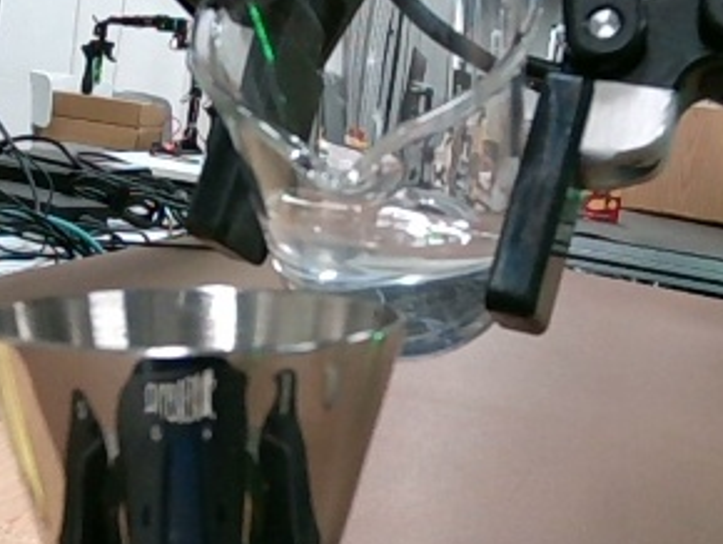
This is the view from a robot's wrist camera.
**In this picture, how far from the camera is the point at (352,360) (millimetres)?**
That's 99 millimetres.

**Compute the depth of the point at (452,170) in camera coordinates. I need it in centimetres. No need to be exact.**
I'd estimate 17 centimetres.

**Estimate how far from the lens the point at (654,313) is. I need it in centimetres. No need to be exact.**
It's 112 centimetres away.

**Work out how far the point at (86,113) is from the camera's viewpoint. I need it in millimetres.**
Close to 2628 millimetres.

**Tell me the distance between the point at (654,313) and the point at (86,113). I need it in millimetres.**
The distance is about 1926 millimetres.

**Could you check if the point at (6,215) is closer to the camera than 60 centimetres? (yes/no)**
No.

